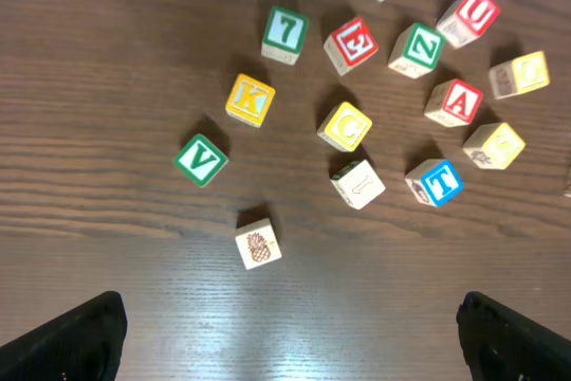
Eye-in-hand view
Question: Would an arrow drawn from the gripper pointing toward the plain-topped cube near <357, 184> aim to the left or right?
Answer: Right.

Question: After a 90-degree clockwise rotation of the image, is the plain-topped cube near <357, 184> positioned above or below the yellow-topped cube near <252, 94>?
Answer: Below.

